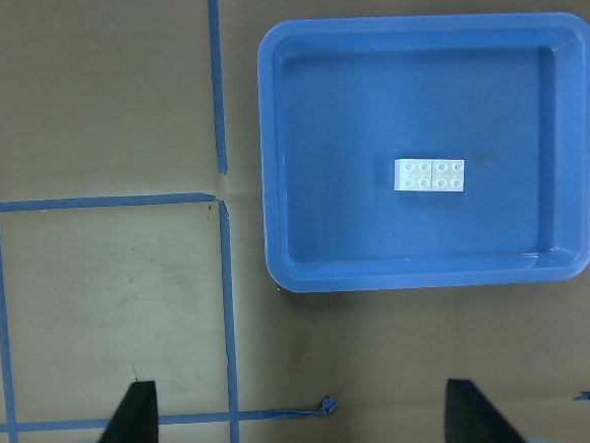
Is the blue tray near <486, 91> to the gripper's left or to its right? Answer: right
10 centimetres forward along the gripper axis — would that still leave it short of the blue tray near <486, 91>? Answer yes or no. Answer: yes
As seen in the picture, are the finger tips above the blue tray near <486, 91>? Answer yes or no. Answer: no
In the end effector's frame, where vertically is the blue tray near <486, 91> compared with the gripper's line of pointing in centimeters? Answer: up: 14.8
